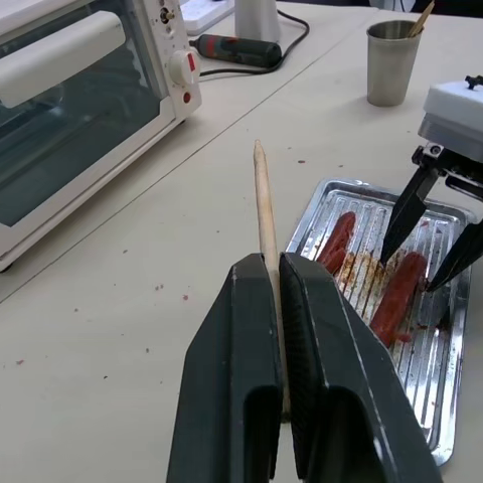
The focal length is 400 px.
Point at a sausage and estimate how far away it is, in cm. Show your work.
Position in the image: (390, 312)
Opposite edges: (385, 292), (408, 303)
Size in the image = √((408 − 385)² + (303 − 292)²) = 25 px
Actual size ≈ 1.7 cm
Distance from the camera = focal length × actual size / size in the image = 400 × 1.7 / 25 = 27.2 cm
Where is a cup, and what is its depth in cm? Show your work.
Position in the image: (390, 47)
Opposite edges: (394, 20), (394, 105)
Size in the image = 105 − 20 = 85 px
Actual size ≈ 9.5 cm
Distance from the camera = focal length × actual size / size in the image = 400 × 9.5 / 85 = 44.7 cm
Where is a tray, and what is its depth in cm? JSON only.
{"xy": [427, 359], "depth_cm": 26.1}
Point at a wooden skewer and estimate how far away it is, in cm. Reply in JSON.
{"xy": [263, 195], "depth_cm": 13.5}
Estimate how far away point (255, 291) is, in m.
0.074
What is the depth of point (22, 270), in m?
0.379
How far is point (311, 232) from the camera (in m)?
0.353
